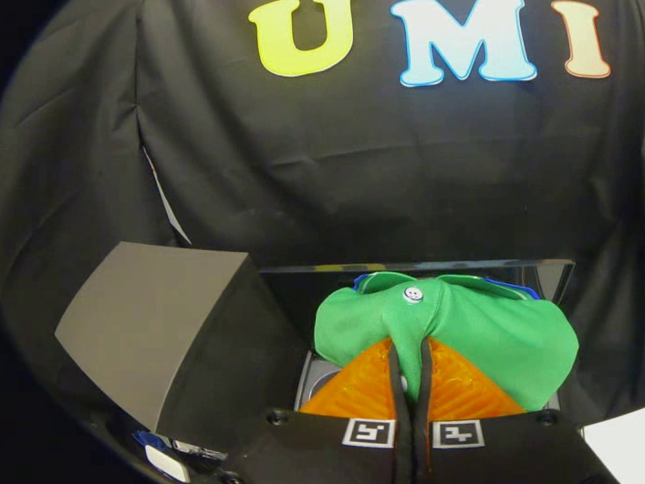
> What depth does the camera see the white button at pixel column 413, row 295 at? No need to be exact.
14 centimetres
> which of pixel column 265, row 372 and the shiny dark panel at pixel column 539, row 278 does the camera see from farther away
pixel column 265, row 372
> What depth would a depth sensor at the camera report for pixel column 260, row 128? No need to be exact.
85 centimetres
